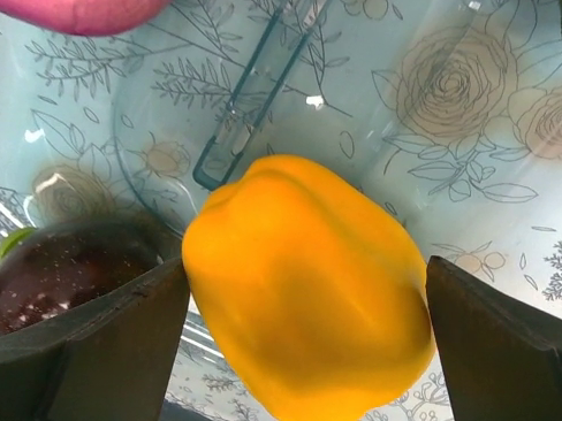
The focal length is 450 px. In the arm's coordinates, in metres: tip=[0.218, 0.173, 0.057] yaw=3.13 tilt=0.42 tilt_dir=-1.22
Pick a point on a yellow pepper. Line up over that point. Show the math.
Yellow pepper: at (306, 276)
Spot straight below the gripper: (307, 267)
Error right in the image ≈ 0.004 m
Error up in the image ≈ 0.009 m
Image right, in the arm's axes = (cos(yaw), sin(yaw)) = (cos(3.13), sin(3.13)) = (-1.000, 0.012)
Image up, in the arm's axes = (-sin(yaw), cos(yaw)) = (-0.012, -1.000)
Move = error right * image right + error up * image up = 0.004 * (-1.000, 0.012) + 0.009 * (-0.012, -1.000) = (-0.004, -0.009) m
Goal = tip + move = (0.218, 0.173) + (-0.004, -0.009) = (0.214, 0.164) m
Distance to move = sqrt((-0.004)^2 + (-0.009)^2) = 0.010 m
Lined up to begin with (within 0.02 m)? 0.010 < 0.02, so yes
